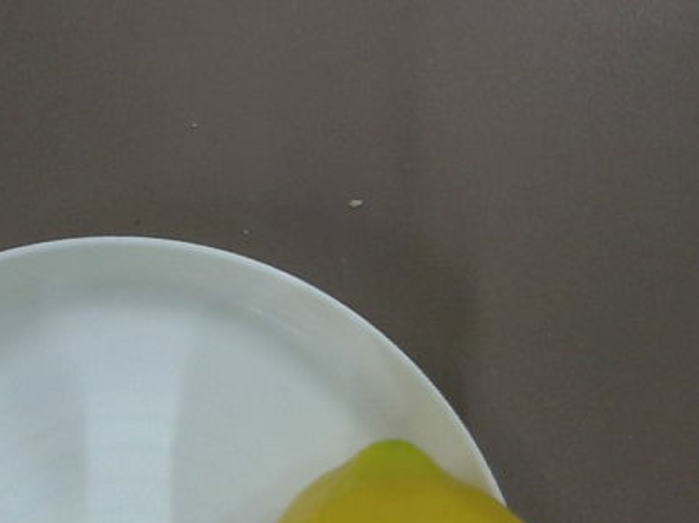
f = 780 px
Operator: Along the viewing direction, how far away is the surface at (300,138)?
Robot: 196 millimetres
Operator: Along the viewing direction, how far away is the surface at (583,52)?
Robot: 202 millimetres
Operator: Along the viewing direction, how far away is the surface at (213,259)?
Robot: 177 millimetres
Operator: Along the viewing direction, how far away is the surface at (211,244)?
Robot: 194 millimetres
